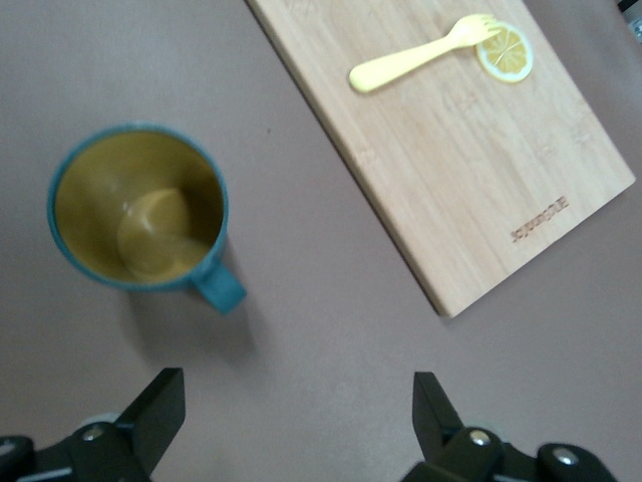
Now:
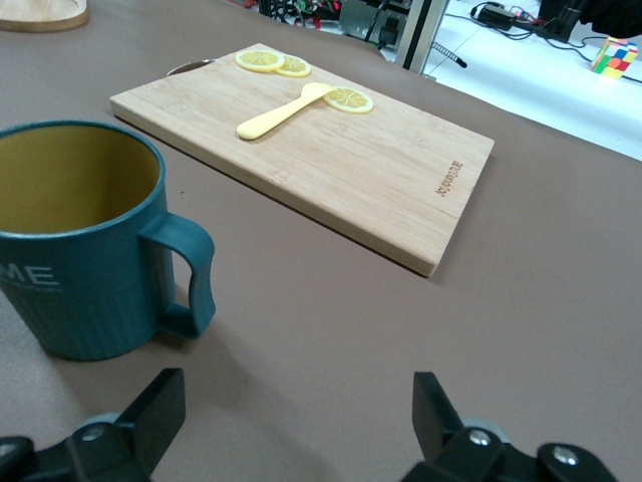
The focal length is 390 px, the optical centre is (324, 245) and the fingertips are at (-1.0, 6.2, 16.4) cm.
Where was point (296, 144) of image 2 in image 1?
[405, 112]
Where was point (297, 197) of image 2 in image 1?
[370, 189]
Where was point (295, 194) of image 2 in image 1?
[370, 185]
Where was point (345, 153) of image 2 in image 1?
[450, 144]
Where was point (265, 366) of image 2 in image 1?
[272, 348]
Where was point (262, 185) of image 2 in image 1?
[345, 155]
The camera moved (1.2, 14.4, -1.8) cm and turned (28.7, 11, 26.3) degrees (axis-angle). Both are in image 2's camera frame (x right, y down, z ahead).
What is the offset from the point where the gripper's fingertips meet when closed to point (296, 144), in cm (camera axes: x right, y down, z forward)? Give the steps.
Same point in image 1: (405, 112)
Lens distortion: small
With the camera's turn undone = (405, 112) rotated by (-28.7, -11, -26.3) degrees = (308, 303)
Shift in y = 303 − 144 = 159 px
Pixels from centre = 303 − 245 = 58 px
Depth = (focal length × move down − pixels from centre × move ahead) / shift = (390 × 14.4 − 58 × (-1.8)) / 159 = (5616 − (-104.4)) / 159 = 5720.4 / 159 = 36.0 cm
Right of the camera = (x − centre x) × depth / focal length = (296 − 324) × 36.0 / 390 = -2.6 cm
Down from the camera = (y − centre y) × depth / focal length = (144 − 245) × 36.0 / 390 = -9.3 cm
From the fingertips = (right, down, depth) − fingertips = (-2.6, -9.3, 36.0) − (-1.0, 6.2, 16.4) = (-1.6, -15.5, 19.6) cm
Between the fingers? no
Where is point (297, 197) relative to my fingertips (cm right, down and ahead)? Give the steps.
Same point in image 1: (370, 189)
Lens distortion: small
With the camera's turn undone = (370, 189) rotated by (-28.7, -11, -26.3) degrees = (312, 386)
Shift in y = 386 − 197 = 189 px
Pixels from centre = 386 − 245 = 141 px
Depth = (focal length × move down − pixels from centre × move ahead) / shift = (390 × 14.4 − 141 × (-1.8)) / 189 = (5616 − (-253.8)) / 189 = 5869.8 / 189 = 31.1 cm
Right of the camera = (x − centre x) × depth / focal length = (297 − 324) × 31.1 / 390 = -2.2 cm
Down from the camera = (y − centre y) × depth / focal length = (197 − 245) × 31.1 / 390 = -3.8 cm
From the fingertips = (right, down, depth) − fingertips = (-2.2, -3.8, 31.1) − (-1.0, 6.2, 16.4) = (-1.2, -10.0, 14.7) cm
Between the fingers? no
